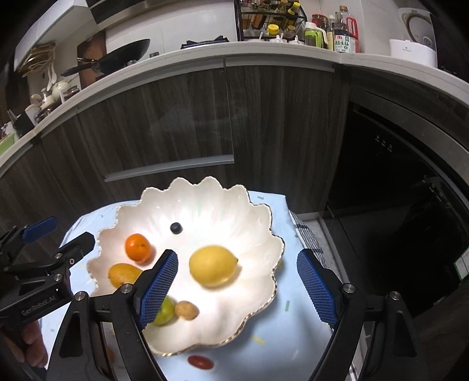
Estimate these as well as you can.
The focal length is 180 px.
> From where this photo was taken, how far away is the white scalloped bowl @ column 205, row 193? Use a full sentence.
Along the camera's viewing axis, the white scalloped bowl @ column 205, row 193 is 0.315 meters out.
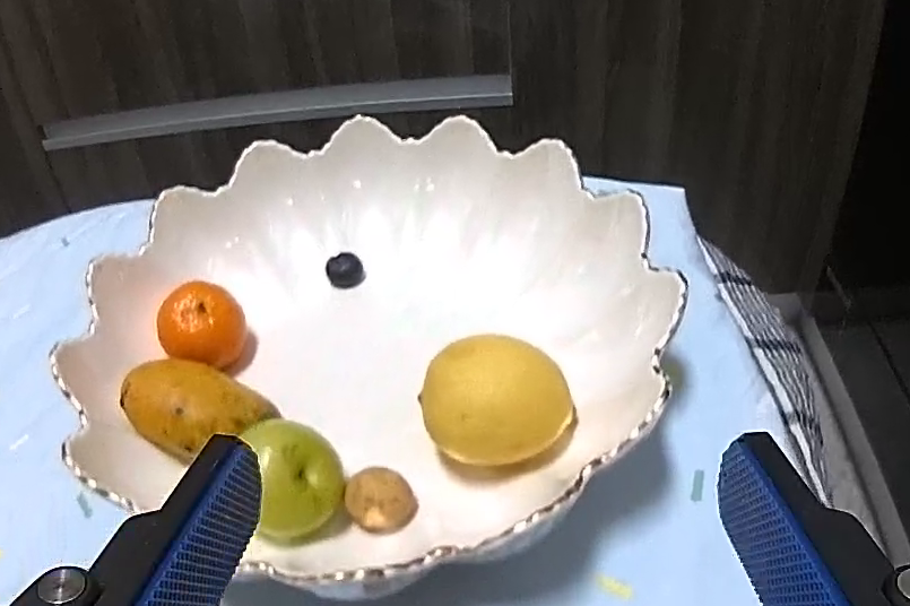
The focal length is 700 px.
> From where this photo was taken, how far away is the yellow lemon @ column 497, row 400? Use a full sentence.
Along the camera's viewing axis, the yellow lemon @ column 497, row 400 is 0.265 meters out.
